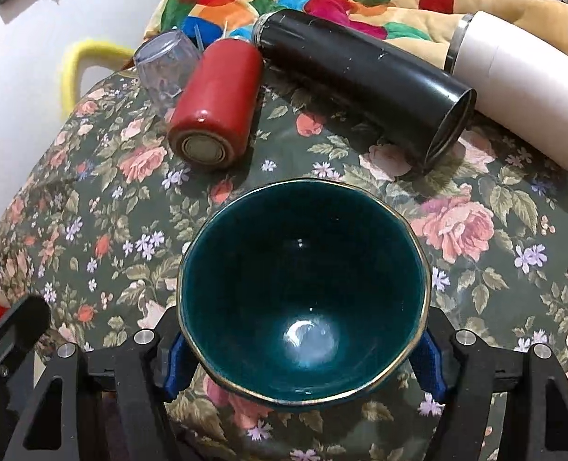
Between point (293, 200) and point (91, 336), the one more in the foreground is point (293, 200).
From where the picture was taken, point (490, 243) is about 14.7 centimetres away.
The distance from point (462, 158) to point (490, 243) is 6.7 centimetres.
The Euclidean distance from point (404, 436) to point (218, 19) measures 68.6 centimetres.
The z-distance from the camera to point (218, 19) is 47.1 centimetres.
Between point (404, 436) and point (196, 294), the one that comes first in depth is point (196, 294).
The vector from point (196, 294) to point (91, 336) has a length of 17.6 centimetres.
